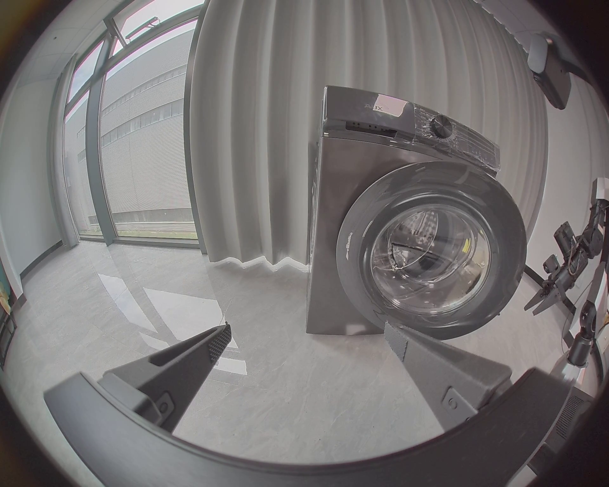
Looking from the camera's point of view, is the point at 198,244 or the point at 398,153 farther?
the point at 198,244

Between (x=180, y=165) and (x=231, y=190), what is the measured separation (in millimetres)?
497

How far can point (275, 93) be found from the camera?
2.128 feet

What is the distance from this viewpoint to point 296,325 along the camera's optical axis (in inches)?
27.86

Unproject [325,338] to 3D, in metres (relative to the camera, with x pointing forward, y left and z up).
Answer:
(0.650, -0.091, -0.408)

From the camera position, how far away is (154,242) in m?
1.22

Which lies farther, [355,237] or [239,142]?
[239,142]

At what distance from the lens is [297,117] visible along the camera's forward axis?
2.350ft

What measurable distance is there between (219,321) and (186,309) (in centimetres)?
21.2

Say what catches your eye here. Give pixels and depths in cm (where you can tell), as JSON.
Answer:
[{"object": "tall window", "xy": [146, 139]}, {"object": "pleated white curtain", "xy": [267, 127], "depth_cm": 72.2}]

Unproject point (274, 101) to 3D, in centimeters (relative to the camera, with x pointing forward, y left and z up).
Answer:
(67.1, 14.9, 71.6)

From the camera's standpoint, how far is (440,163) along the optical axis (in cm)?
32.5

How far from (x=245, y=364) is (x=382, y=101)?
906 millimetres

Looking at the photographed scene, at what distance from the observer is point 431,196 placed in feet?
1.22

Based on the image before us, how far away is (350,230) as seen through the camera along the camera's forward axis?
0.39 meters

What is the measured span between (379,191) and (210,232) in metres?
1.01

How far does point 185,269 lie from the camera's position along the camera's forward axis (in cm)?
100.0

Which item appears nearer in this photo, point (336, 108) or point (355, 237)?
point (336, 108)
